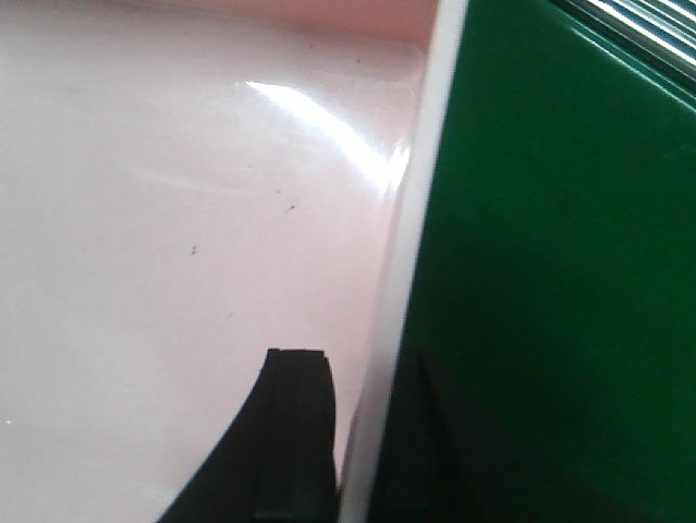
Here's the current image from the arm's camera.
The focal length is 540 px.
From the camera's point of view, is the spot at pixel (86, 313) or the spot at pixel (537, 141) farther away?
The spot at pixel (537, 141)
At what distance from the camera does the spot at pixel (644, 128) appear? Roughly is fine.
Roughly 14 inches
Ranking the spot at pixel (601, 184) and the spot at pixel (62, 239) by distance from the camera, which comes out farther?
The spot at pixel (601, 184)
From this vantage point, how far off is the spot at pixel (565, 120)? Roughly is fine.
Roughly 14 inches
